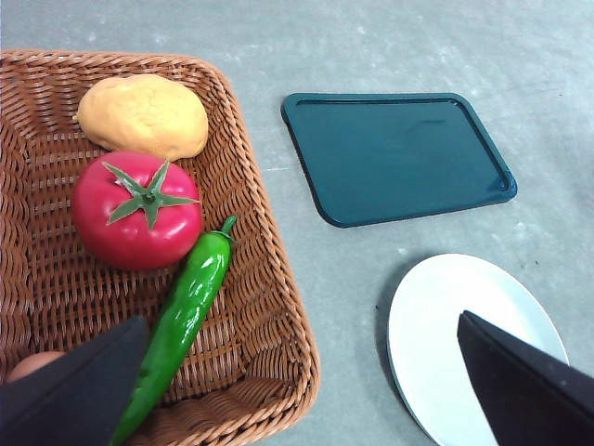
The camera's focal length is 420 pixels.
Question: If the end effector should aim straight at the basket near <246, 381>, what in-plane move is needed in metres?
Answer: 0.042 m to the left and 0.139 m down

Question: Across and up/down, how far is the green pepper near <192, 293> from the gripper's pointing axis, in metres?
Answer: 0.078 m to the left and 0.076 m down

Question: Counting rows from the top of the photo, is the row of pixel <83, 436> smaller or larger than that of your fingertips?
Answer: larger

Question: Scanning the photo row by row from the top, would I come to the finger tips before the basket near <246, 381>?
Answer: yes

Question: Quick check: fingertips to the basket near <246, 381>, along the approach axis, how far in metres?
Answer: 0.137 m

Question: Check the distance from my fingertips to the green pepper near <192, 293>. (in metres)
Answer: 0.186 m

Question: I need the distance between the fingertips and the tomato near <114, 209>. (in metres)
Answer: 0.189 m

